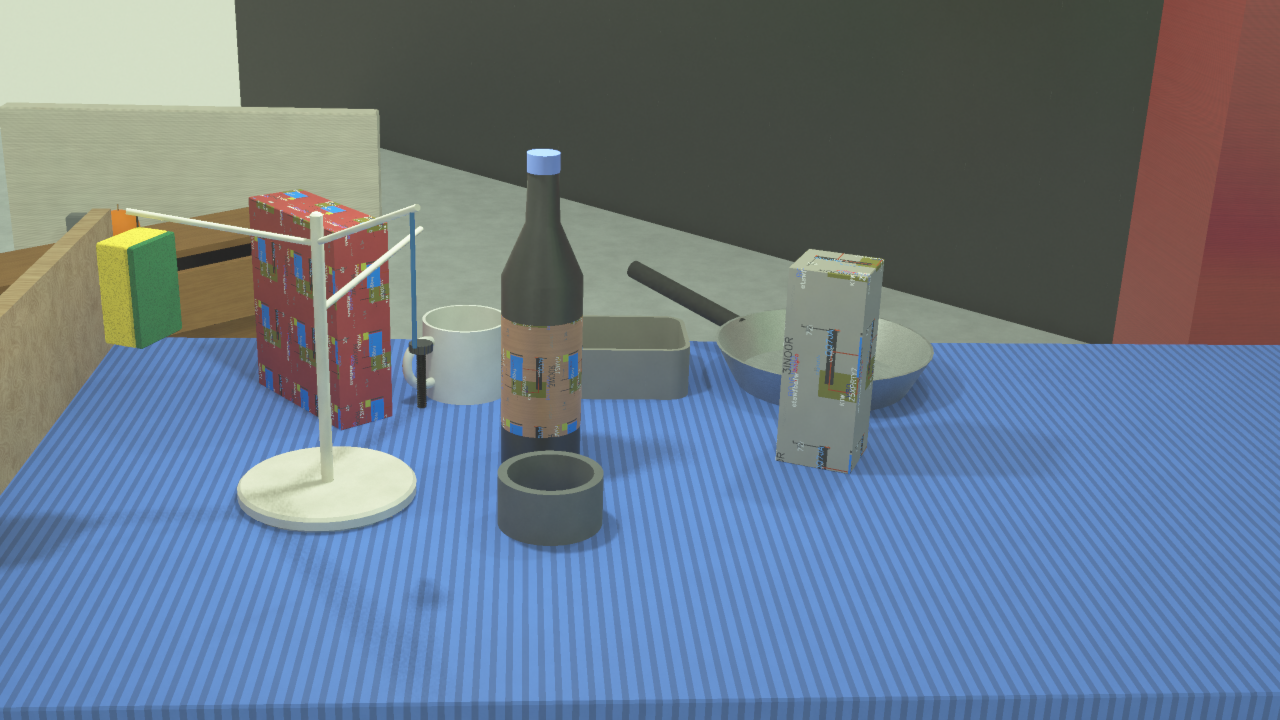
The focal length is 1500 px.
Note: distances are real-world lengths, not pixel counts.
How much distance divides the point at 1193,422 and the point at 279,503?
94.7 centimetres

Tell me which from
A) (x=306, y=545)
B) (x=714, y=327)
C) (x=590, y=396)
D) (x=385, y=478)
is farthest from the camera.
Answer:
(x=714, y=327)

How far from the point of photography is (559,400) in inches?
54.63

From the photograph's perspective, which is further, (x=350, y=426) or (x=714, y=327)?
(x=714, y=327)

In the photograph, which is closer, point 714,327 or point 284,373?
point 284,373

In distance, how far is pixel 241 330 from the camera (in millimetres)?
2491

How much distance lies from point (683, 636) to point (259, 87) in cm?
541.9

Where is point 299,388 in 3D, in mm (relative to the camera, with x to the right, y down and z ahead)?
(-350, 29, 1542)

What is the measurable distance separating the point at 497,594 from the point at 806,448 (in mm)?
383

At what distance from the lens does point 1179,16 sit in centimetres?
210.8

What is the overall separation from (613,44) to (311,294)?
3390 millimetres

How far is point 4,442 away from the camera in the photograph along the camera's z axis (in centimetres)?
134.5

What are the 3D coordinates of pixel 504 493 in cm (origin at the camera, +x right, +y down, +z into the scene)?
(-11.6, 11.4, 128.5)

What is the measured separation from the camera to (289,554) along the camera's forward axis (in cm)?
125.0

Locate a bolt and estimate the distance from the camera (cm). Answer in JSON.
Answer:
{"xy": [420, 353], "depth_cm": 118.6}

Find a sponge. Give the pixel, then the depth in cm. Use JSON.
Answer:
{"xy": [139, 287], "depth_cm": 120.6}

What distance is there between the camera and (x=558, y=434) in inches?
55.09

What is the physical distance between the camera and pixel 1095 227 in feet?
12.291

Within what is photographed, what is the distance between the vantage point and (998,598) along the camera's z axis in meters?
1.220
